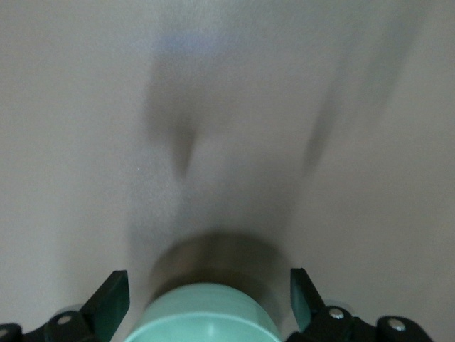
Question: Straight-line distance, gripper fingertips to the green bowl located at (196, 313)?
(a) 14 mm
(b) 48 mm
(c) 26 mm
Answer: (c)

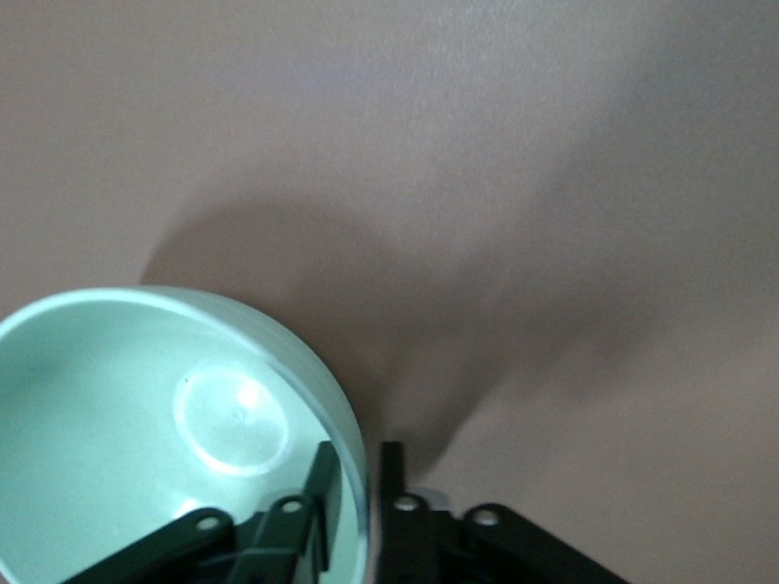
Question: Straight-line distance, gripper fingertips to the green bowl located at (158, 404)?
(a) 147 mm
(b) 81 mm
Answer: (b)

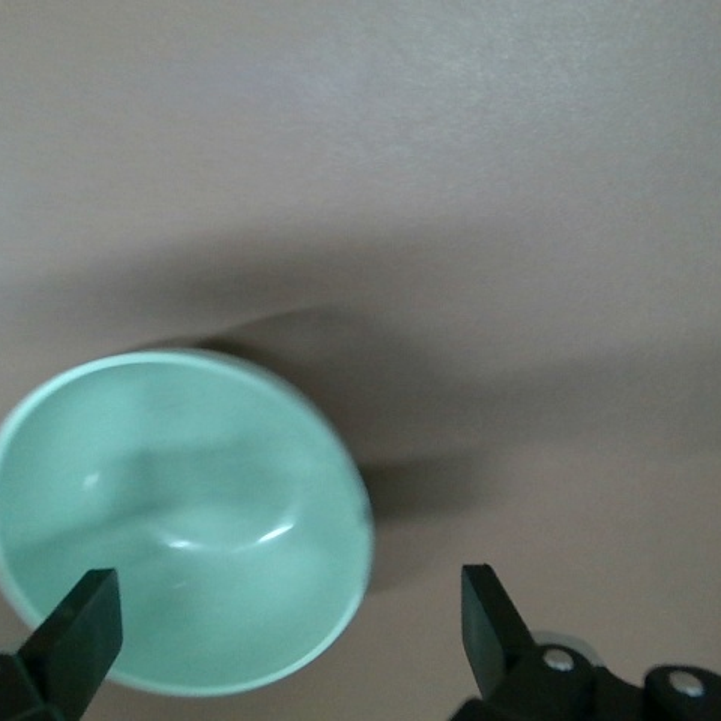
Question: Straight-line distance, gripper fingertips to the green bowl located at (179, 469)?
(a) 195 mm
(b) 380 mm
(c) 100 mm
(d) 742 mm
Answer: (c)

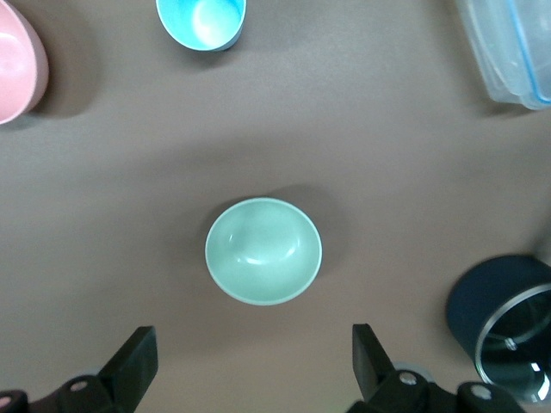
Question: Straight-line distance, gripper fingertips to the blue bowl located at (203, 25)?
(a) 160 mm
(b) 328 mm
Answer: (b)

